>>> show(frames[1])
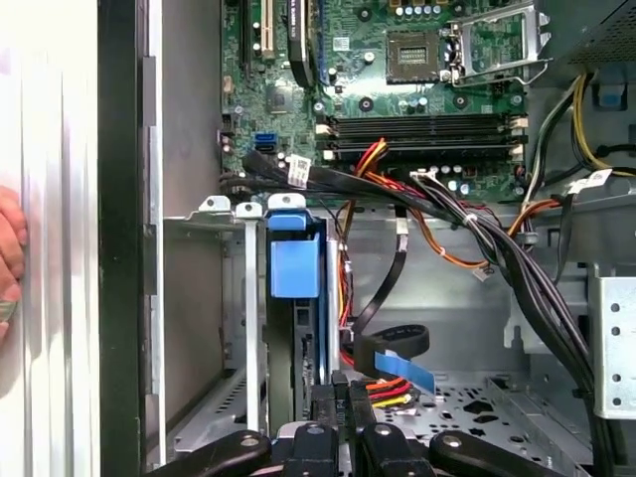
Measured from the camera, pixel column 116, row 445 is 6.7 in away.
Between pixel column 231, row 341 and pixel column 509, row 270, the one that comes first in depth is pixel column 509, row 270.
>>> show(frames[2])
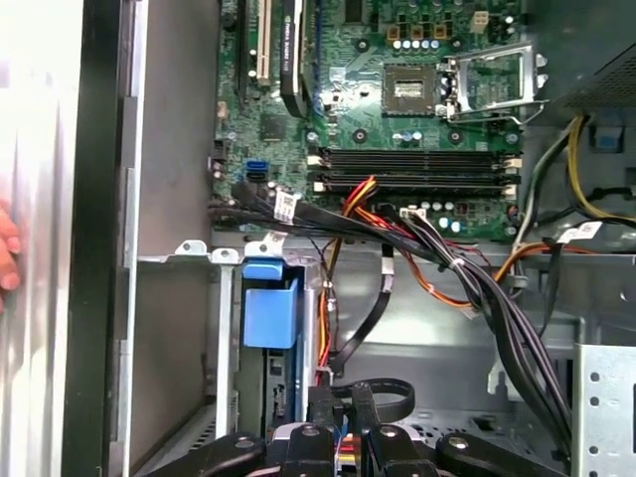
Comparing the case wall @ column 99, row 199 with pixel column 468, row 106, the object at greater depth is pixel column 468, row 106.
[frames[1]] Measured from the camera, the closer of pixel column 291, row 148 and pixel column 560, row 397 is pixel column 560, row 397.
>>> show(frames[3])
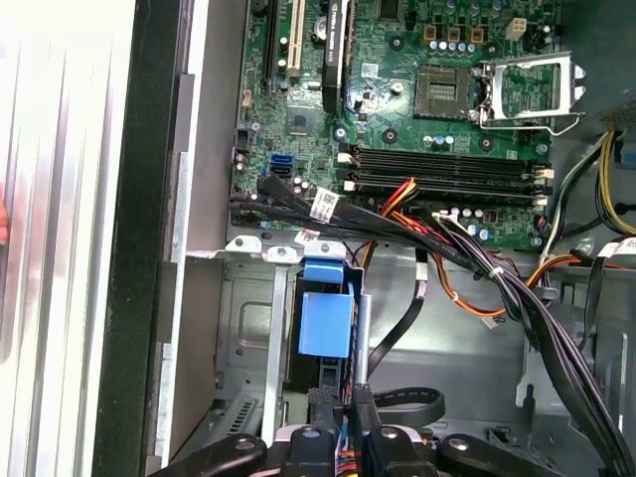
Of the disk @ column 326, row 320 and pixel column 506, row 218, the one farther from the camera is pixel column 506, row 218.
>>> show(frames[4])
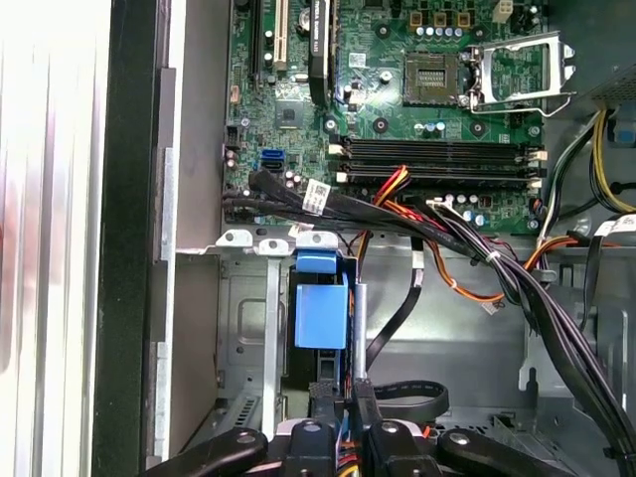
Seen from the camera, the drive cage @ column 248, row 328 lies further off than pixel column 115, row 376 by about 6.7 in.
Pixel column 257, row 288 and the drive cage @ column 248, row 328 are 1.3 in apart.
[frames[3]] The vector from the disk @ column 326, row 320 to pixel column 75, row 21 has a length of 13.8 in.
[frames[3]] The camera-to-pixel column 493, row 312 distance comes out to 11.5 in.
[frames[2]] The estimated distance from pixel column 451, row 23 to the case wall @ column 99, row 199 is 11.4 in.
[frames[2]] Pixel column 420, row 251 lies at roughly 10.1 in from the camera.
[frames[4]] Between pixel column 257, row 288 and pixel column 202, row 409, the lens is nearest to pixel column 202, row 409.
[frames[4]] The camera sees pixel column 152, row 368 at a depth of 6.0 in.
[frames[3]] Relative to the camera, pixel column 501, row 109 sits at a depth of 11.7 in.
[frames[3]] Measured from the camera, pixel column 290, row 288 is 6.7 in away.
